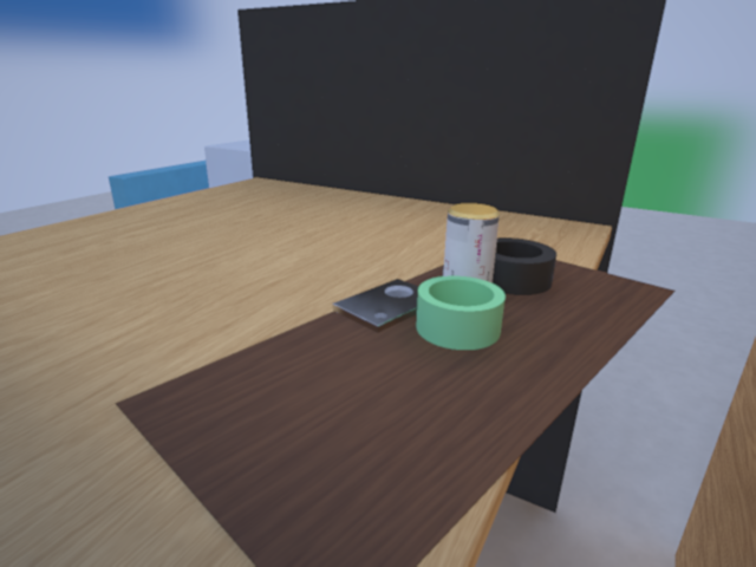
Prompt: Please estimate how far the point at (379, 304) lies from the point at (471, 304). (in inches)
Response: 4.6 inches

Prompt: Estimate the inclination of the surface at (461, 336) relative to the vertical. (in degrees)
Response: 0 degrees

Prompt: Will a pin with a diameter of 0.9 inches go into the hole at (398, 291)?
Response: Yes

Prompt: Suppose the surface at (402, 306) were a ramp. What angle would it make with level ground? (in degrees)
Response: 1 degree

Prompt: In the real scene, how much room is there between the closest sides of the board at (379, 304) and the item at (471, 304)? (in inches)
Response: 0.3 inches

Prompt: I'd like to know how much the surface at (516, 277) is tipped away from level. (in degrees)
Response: 90 degrees

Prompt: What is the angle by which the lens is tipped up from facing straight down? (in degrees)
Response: 67 degrees

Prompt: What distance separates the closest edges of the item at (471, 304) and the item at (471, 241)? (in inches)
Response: 0.7 inches

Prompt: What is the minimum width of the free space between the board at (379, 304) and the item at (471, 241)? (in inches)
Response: 0.4 inches

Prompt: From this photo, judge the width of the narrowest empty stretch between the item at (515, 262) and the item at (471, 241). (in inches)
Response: 0.3 inches

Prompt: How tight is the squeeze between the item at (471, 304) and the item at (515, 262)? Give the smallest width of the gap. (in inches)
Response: 3.2 inches

